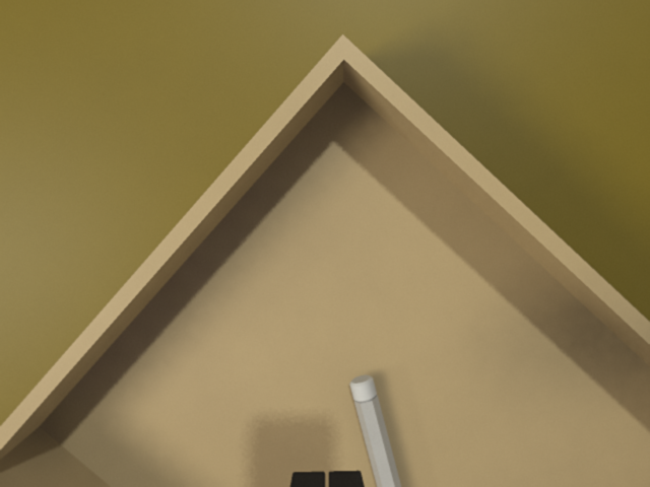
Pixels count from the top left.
<question>distance from camera to the bin located at column 337, row 302?</question>
<answer>249 mm</answer>
<question>What depth does the camera see the pencil located at column 375, row 431 at?</question>
<answer>246 mm</answer>
<question>Find the depth of point column 34, row 281.</question>
<answer>255 mm</answer>
<question>Q: distance between point column 354, row 303 and the bin located at column 337, row 302?</question>
<answer>7 mm</answer>
<question>what depth is point column 354, row 303 at</question>
<answer>249 mm</answer>
